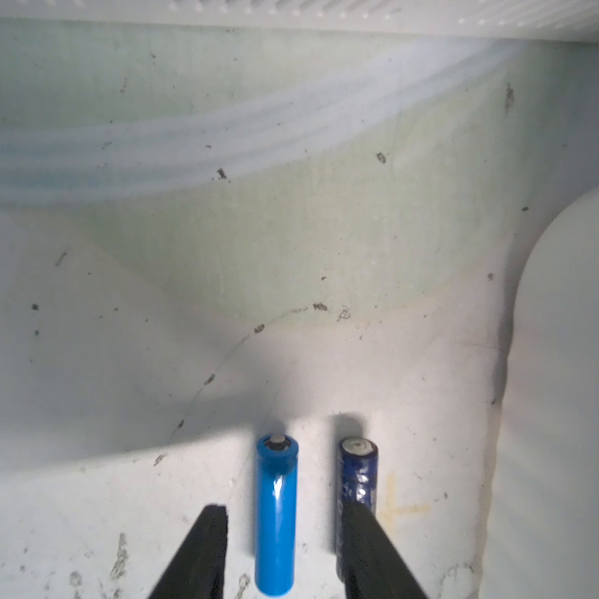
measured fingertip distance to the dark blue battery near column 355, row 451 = 3.1 cm.
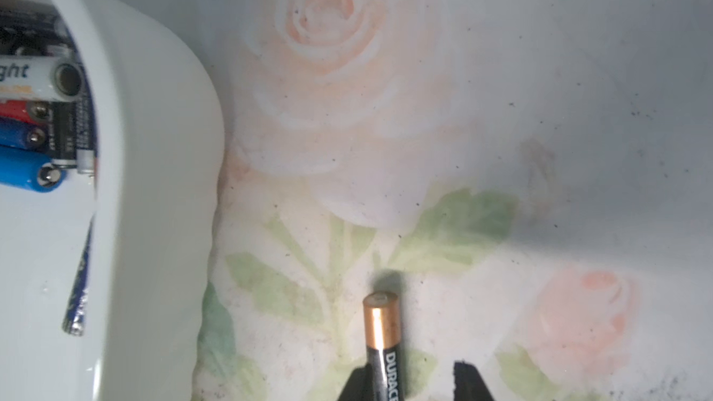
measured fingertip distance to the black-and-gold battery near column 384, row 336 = 4.2 cm.
